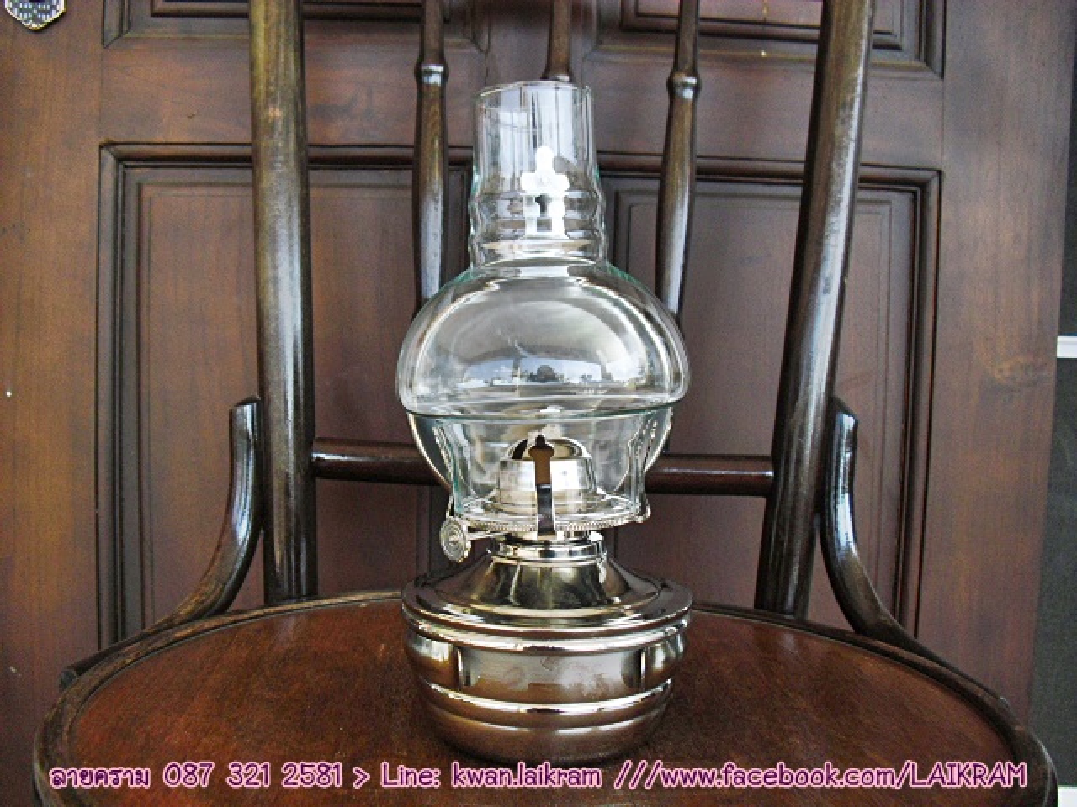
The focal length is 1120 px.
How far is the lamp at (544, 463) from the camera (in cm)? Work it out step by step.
Endpoints: (544, 83), (544, 763)
True size: about 28.0 cm
Size in pixels = 763 - 83 = 680 px
Depth = focal length * true size / size in pixels = 1120 * 28.0 / 680 = 46.1 cm
